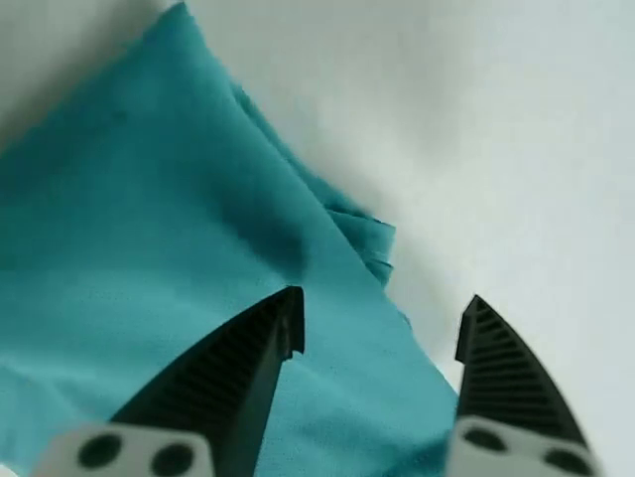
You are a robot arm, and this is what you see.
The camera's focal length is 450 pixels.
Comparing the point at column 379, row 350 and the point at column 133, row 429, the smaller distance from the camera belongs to the point at column 133, row 429.
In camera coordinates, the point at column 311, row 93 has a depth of 14.4 centimeters.
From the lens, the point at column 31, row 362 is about 15.5 centimeters away.
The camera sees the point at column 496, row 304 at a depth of 18.0 centimeters.
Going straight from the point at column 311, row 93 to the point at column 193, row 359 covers 8.9 centimeters.
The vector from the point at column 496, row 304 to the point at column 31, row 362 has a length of 17.3 centimeters.
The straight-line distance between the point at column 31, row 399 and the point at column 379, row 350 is 13.0 centimeters.
